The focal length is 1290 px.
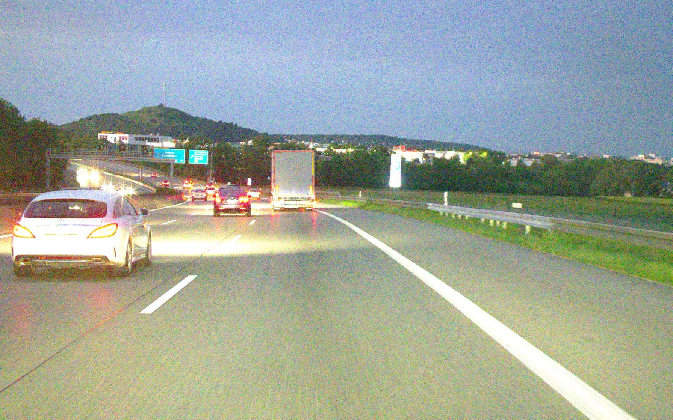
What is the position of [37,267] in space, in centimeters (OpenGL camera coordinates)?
(-436, -83, -1876)

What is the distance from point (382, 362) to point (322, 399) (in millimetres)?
2029

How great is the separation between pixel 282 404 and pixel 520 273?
13.6 m

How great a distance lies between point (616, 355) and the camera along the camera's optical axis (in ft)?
38.4

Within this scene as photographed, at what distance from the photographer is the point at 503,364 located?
1100cm

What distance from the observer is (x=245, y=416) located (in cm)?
852

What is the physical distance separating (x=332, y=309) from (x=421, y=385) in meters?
5.90

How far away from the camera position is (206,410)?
871cm

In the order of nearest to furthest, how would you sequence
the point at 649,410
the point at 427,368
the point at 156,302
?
the point at 649,410
the point at 427,368
the point at 156,302

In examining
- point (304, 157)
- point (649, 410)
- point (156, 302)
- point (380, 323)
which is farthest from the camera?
point (304, 157)

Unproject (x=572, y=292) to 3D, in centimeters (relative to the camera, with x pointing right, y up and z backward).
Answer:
(339, -118, -1851)

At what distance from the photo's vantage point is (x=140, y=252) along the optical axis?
69.8 ft

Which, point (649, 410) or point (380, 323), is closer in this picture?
point (649, 410)

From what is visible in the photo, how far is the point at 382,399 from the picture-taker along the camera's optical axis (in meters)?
9.21

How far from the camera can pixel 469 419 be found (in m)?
8.46

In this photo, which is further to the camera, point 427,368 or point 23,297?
point 23,297

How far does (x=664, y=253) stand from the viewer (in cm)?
2403

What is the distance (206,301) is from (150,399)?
756cm

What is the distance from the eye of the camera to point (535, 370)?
10.7 m

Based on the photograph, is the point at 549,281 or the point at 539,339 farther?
the point at 549,281

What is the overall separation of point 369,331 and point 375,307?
266 centimetres

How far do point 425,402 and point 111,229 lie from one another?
10.8 m

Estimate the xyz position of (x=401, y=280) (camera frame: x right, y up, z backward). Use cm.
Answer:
(104, -112, -2047)
